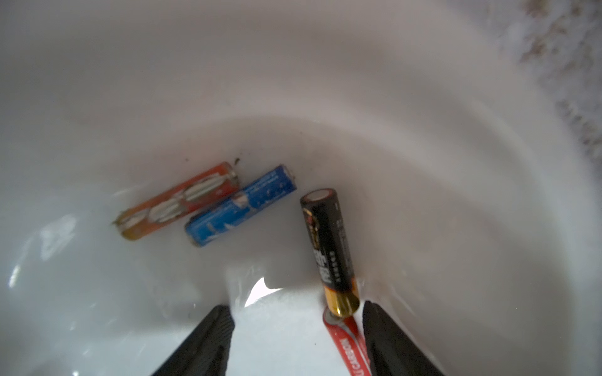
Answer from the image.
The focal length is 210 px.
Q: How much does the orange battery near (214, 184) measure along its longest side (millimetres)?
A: about 45 millimetres
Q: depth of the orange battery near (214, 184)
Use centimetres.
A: about 7.6 centimetres
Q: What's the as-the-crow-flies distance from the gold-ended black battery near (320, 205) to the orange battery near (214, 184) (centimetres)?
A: about 3.9 centimetres
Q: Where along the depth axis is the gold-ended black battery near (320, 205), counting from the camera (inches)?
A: about 3.0 inches
